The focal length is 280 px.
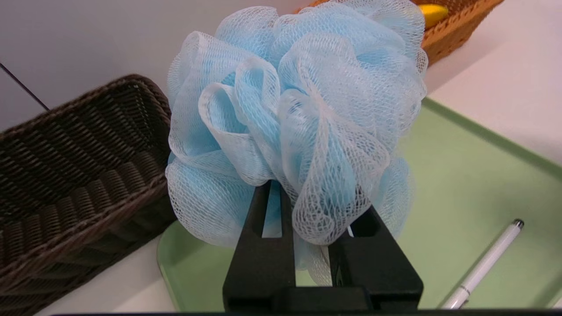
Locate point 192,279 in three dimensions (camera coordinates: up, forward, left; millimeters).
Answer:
(-118, 280, 87)

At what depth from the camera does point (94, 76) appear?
335 mm

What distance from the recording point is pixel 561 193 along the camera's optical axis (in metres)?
0.270

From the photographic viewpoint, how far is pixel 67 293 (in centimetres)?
29.5

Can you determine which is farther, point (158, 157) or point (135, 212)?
point (158, 157)

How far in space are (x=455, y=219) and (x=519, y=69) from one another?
272mm

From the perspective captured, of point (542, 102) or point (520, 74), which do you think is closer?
point (542, 102)

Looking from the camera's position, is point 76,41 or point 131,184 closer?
point 76,41

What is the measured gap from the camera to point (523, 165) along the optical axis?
29.5 centimetres

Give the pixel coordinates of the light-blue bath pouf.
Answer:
(298, 110)

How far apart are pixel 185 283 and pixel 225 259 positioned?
44mm

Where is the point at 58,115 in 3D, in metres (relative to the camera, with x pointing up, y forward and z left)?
(0.052, 0.326, 0.259)

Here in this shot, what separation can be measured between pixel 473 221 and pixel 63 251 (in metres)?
0.356

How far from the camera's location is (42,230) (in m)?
0.339

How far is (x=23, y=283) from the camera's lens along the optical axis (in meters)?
0.226

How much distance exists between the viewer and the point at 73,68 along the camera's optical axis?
318 mm

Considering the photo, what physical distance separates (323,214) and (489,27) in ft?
1.760

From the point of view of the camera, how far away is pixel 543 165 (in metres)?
0.288

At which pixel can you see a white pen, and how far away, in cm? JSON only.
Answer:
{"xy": [482, 268], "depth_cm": 23.7}
